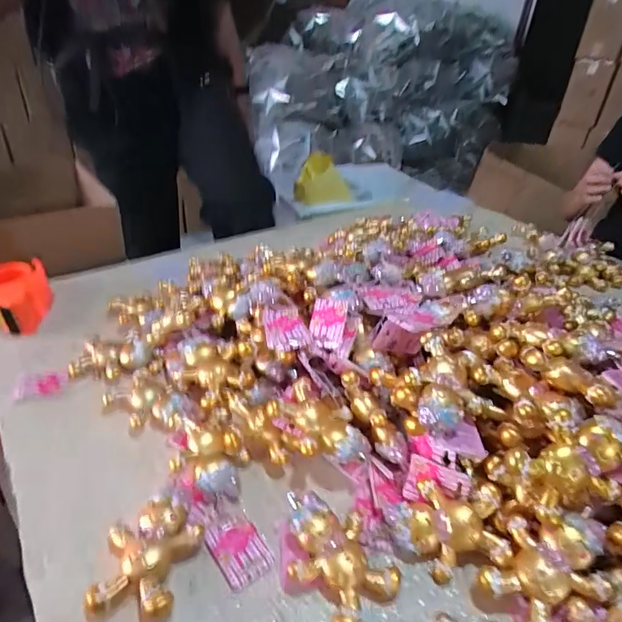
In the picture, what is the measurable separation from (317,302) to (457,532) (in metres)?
0.288

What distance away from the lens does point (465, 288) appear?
54.9 centimetres

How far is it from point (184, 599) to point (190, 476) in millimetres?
108

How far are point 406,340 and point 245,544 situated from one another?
0.914ft

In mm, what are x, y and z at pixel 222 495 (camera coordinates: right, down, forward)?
(-90, 188, 443)

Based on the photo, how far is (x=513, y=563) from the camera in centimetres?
38.1

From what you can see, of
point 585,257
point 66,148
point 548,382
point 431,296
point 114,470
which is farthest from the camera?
point 66,148

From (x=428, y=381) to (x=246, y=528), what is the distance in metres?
0.232

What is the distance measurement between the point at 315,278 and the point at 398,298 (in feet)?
0.359

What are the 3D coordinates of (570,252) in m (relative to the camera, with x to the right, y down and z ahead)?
(0.555, -0.125, 0.930)

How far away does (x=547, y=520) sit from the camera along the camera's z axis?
37.8 centimetres

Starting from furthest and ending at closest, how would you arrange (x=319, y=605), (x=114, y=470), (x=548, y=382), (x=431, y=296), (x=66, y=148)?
(x=66, y=148), (x=431, y=296), (x=114, y=470), (x=548, y=382), (x=319, y=605)

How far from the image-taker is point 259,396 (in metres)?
0.545

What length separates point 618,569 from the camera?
367 mm

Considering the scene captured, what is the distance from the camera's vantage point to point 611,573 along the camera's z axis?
364mm

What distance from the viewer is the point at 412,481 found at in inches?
17.54

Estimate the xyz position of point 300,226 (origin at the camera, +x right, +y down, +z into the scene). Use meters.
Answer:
(-0.026, -0.211, 1.093)

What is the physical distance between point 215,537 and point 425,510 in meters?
0.203

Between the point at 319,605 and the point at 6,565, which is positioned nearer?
the point at 319,605

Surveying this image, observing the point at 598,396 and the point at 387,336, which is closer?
the point at 598,396

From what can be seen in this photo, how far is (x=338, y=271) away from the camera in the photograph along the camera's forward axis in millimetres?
561

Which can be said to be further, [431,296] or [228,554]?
[431,296]

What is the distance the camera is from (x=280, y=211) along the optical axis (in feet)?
4.092
